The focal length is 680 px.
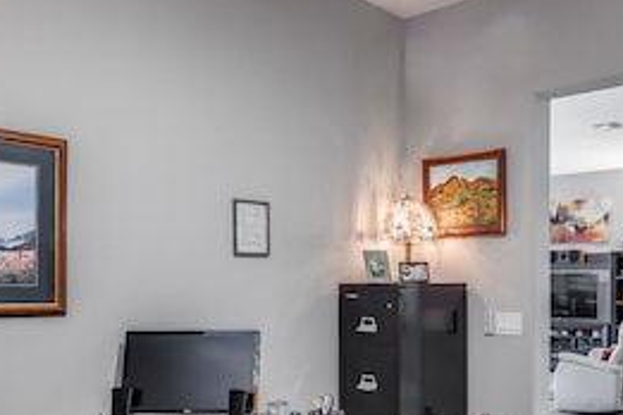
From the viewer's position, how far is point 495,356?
3805 mm

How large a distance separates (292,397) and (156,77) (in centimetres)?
174

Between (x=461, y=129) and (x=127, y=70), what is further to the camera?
(x=461, y=129)

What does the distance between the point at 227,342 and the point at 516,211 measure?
187 centimetres

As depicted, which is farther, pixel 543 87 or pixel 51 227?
pixel 543 87

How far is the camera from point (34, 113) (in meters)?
2.83

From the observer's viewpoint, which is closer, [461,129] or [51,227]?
[51,227]

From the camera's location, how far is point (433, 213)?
13.7ft

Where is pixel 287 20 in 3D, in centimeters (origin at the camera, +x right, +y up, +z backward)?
(-10, 97, -380)

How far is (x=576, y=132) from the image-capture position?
7219mm

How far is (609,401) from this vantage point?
6.06 meters

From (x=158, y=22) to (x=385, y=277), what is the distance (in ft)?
6.07

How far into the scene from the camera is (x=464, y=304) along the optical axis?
13.0 ft

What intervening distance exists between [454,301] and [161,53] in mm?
2056

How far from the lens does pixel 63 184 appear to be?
9.31ft

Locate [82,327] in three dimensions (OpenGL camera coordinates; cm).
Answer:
(-92, -51, -285)

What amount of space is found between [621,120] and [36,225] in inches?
230

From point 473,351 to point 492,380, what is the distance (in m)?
0.21

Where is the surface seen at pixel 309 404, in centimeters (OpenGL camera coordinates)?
(0, -111, -371)

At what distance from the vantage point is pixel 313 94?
3.89 meters

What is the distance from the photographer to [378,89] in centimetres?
430
